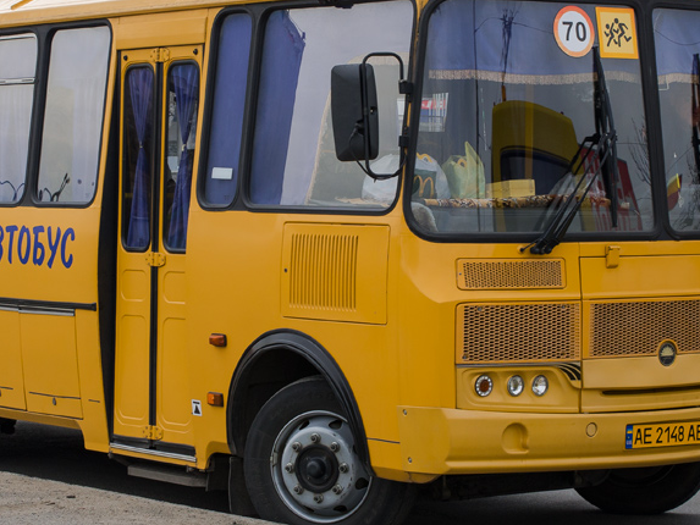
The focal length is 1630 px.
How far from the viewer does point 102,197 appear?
8501 mm

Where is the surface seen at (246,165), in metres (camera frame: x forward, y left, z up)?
(7.72, 0.49, 0.46)

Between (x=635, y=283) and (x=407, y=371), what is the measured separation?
3.54 feet

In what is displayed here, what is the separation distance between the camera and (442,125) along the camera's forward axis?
687 centimetres

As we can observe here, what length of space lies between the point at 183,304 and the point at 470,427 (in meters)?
1.92

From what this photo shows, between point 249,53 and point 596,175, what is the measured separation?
5.98 feet

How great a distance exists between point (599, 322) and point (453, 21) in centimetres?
142

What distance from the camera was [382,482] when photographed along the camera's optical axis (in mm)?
7127

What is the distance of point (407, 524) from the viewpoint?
8172 mm

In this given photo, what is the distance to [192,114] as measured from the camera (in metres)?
8.12

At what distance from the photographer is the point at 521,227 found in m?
6.87

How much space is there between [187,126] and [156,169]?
30cm

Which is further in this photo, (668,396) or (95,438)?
(95,438)

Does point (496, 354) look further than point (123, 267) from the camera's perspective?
No

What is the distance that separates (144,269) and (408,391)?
2022 millimetres

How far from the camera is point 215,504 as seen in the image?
28.9ft

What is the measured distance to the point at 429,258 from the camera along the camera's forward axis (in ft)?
22.3

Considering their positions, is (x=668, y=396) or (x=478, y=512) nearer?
(x=668, y=396)

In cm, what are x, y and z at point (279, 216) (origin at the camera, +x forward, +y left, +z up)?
(750, 33, 21)

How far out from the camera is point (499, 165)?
22.6ft

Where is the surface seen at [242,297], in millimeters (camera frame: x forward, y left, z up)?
(7651, 505, -164)
